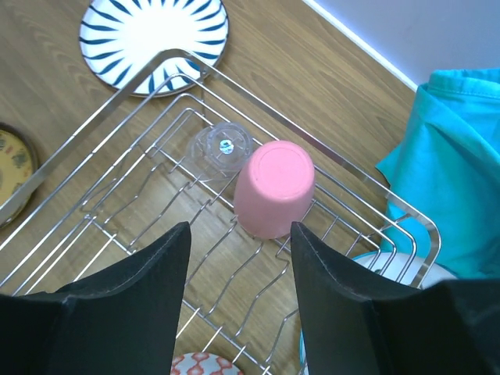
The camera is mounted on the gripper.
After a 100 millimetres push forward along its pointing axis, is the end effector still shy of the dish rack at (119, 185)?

yes

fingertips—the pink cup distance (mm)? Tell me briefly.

95 millimetres away.

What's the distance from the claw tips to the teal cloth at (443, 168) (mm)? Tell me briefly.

About 212 millimetres.

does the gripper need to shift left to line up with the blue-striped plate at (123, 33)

yes

